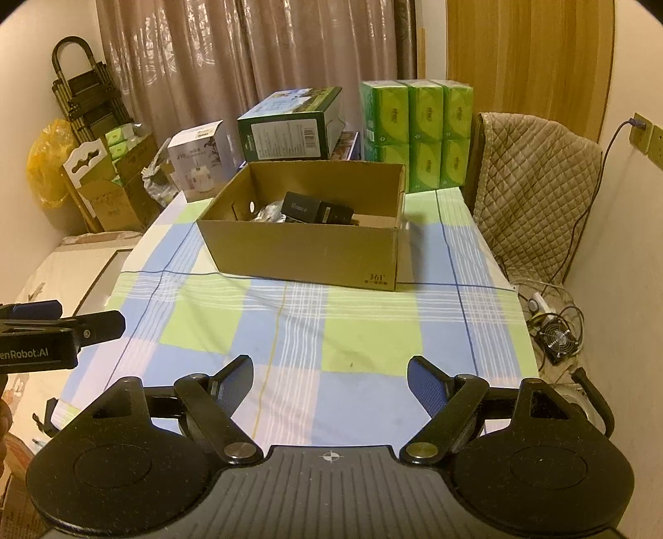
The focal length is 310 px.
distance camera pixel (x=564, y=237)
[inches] roughly 29.7 inches
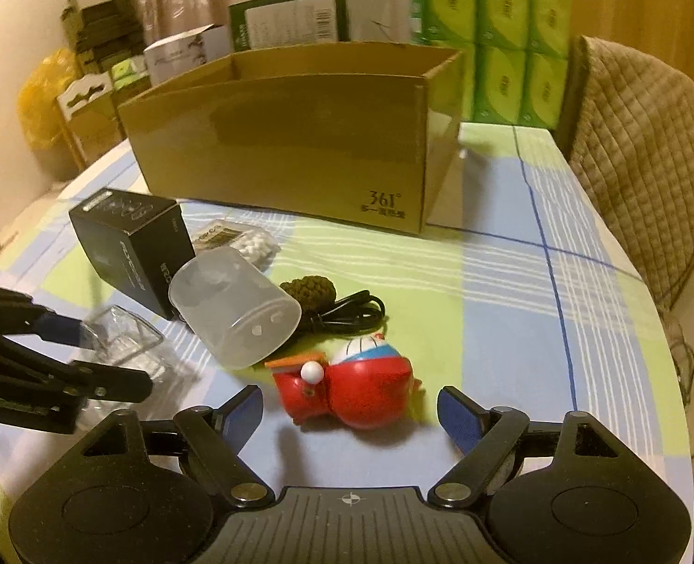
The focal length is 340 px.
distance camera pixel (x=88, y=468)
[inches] roughly 2.0 inches
